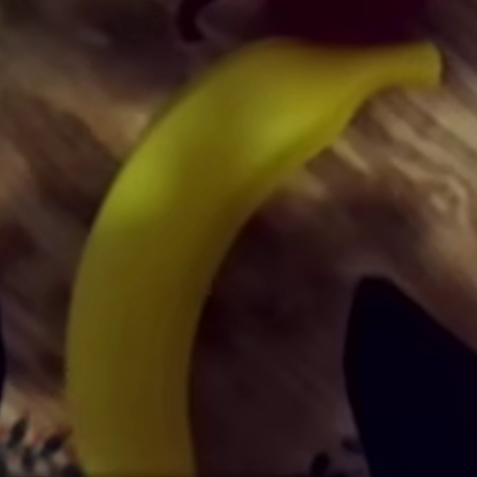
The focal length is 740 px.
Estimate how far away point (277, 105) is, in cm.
16.6
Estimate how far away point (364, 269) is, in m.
0.189
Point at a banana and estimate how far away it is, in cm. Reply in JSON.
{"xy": [264, 110], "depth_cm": 16.6}
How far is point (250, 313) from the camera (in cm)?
19.5
